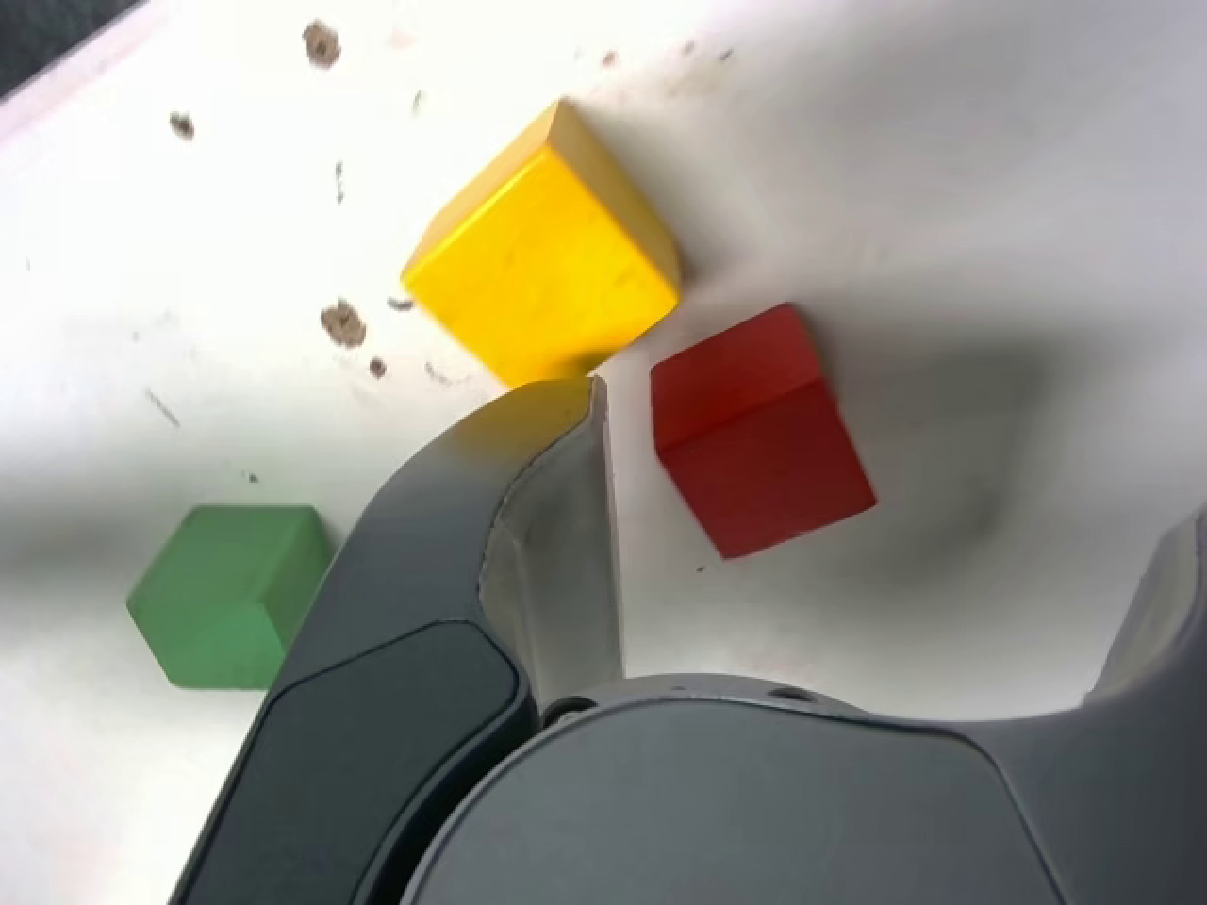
**Question:** Which would a vertical shutter slit moving right-to-left across the frame expose first, the red cube at (751, 444) or the green cube at (219, 604)?
**Answer:** The red cube

**Question:** Suppose a calibration error shifted a marker from the yellow cube at (547, 264) to the green cube at (219, 604). In which direction is the shift, right or left?
**Answer:** Left

**Question:** If this photo were converted to a disparity image with closer points shown lighter, which would be lighter, the green cube at (219, 604) or the yellow cube at (547, 264)?
**Answer:** The yellow cube

**Question:** If you slide a sheet of paper down over the printed photo from its top edge, which of the yellow cube at (547, 264) or the red cube at (751, 444) gets hidden first?
**Answer:** The yellow cube

**Question:** After turning this image a quarter turn clockwise, is the yellow cube at (547, 264) above or below the red cube at (751, 444)?
**Answer:** Above

**Question:** With a gradient filter shading the lower part of the frame, which of the yellow cube at (547, 264) or the red cube at (751, 444) receives heavier shading?
**Answer:** The red cube

